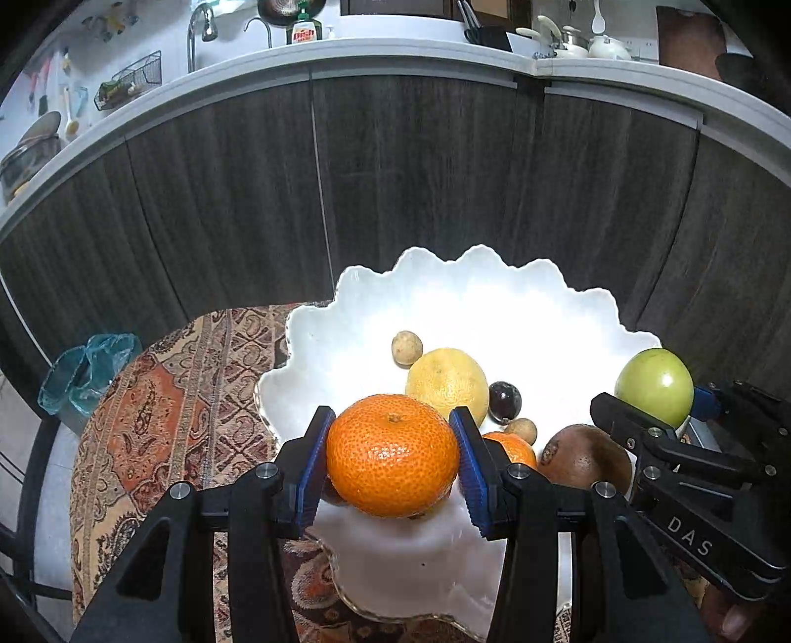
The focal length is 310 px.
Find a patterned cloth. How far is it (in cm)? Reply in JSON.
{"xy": [177, 416], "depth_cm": 21.0}
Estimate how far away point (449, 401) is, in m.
0.167
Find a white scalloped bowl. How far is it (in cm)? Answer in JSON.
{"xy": [553, 340], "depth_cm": 24.0}
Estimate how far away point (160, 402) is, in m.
0.218
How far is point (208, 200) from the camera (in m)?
0.481
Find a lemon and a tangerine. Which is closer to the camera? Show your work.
Lemon: at (446, 378), depth ≈ 17.2 cm
Tangerine: at (391, 449), depth ≈ 8.7 cm
Depths: 8.7 < 17.2
Closer to the camera: tangerine
